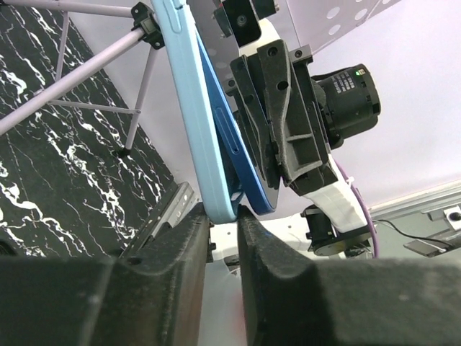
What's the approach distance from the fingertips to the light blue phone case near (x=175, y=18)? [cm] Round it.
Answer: 3 cm.
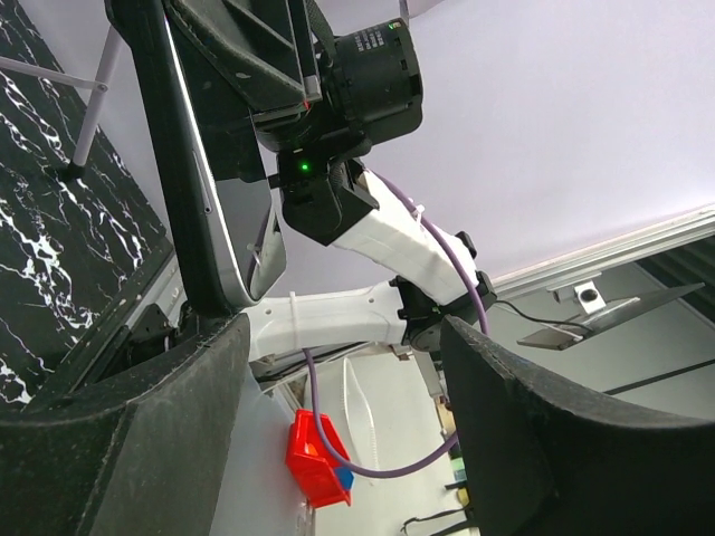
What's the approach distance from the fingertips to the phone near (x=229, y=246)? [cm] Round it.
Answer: 1 cm.
